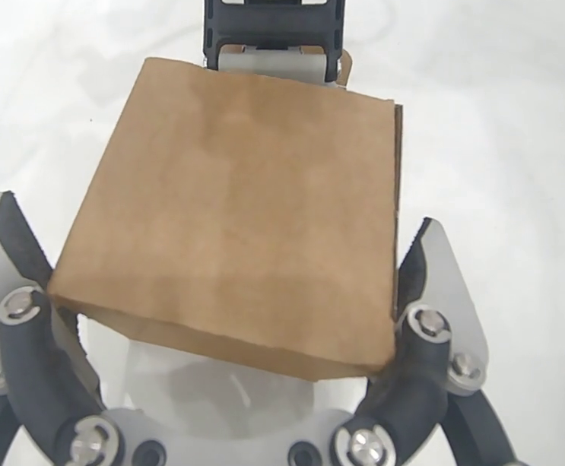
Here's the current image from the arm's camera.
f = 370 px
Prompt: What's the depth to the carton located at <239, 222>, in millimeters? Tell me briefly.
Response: From the viewpoint of this photo, the carton located at <239, 222> is 92 millimeters away.

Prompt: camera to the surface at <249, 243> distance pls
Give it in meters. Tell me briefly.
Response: The surface at <249, 243> is at a depth of 0.090 meters.

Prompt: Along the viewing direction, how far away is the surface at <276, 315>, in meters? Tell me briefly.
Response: From the lens, the surface at <276, 315> is about 0.084 meters away.

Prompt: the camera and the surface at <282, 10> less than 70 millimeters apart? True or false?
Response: false

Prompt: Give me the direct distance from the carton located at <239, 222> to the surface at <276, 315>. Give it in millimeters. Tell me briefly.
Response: The straight-line distance between the carton located at <239, 222> and the surface at <276, 315> is 24 millimeters.

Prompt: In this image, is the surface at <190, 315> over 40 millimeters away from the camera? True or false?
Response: true

